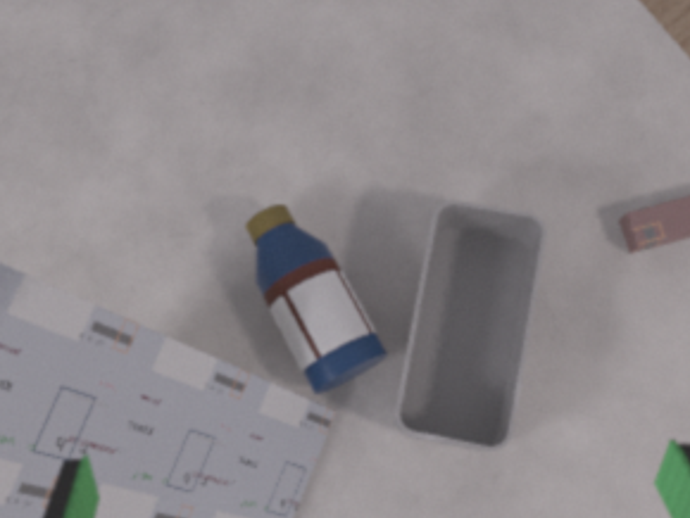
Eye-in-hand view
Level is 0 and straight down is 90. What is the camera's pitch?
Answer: 75 degrees
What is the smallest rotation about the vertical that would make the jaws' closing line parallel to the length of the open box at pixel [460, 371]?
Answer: 77 degrees
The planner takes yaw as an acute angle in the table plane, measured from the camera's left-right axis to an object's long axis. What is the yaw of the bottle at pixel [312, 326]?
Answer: 62 degrees
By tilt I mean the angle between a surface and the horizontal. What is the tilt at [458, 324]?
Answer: 0 degrees
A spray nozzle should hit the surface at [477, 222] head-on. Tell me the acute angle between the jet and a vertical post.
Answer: 88 degrees
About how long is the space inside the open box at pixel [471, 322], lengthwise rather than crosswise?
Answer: 5 inches
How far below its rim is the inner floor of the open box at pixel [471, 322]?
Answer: 2 inches
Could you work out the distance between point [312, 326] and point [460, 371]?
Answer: 4 inches
